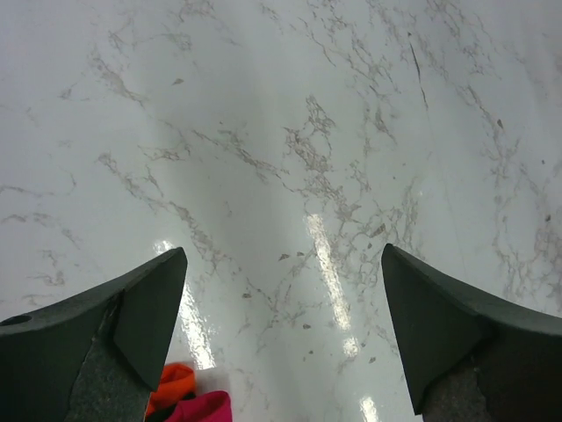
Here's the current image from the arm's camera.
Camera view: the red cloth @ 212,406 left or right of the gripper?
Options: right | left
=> left
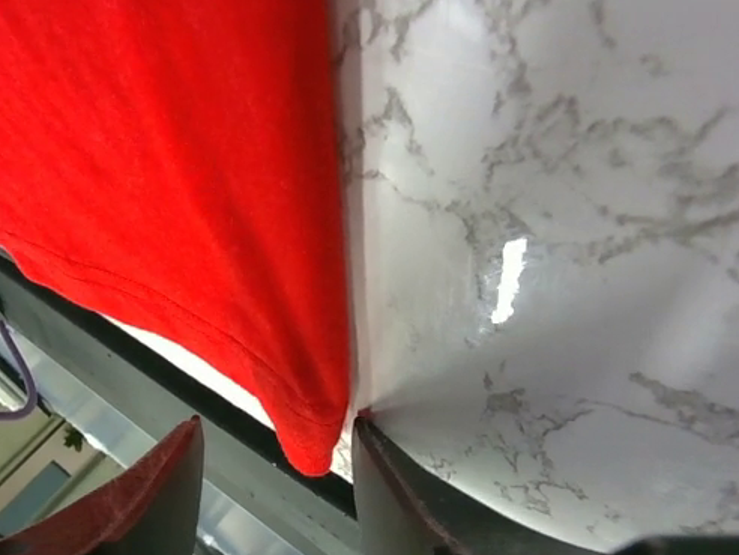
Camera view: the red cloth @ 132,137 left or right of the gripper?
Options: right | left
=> left
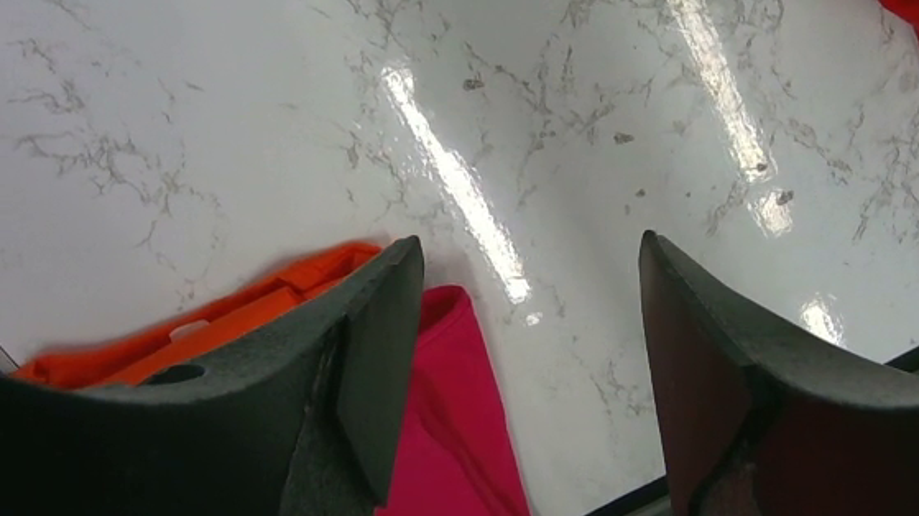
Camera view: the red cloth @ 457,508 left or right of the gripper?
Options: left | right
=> left
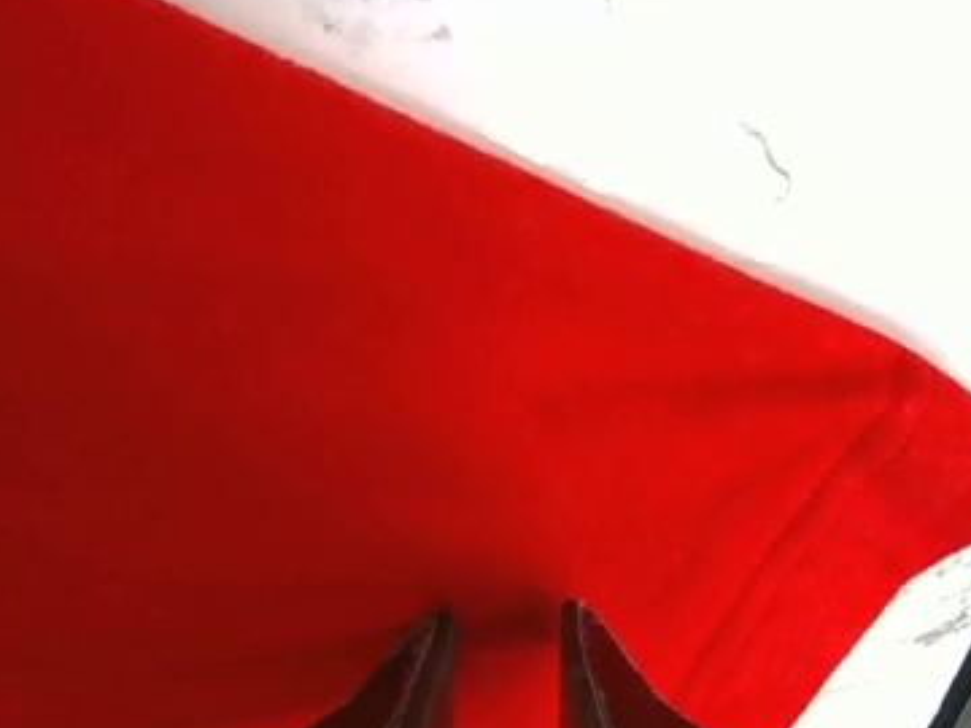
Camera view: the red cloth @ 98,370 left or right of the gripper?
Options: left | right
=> left
